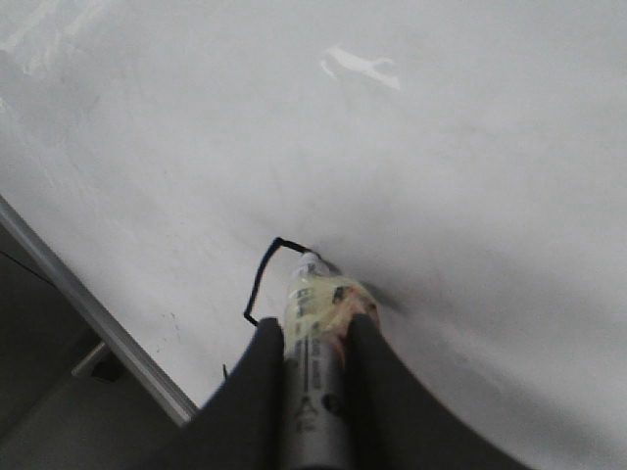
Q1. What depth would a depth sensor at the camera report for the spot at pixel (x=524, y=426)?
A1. I'd estimate 16.1 centimeters.

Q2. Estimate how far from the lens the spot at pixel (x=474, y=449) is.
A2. It's roughly 6.4 centimeters from the lens.

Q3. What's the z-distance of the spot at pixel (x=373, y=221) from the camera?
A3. Around 17.7 centimeters.

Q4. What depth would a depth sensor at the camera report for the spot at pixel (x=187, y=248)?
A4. About 24.0 centimeters.

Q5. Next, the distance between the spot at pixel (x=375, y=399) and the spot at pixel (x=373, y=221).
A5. Just about 10.4 centimeters.

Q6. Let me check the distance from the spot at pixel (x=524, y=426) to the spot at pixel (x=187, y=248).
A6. It's about 16.5 centimeters.

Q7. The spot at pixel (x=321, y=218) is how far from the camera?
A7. About 19.0 centimeters.

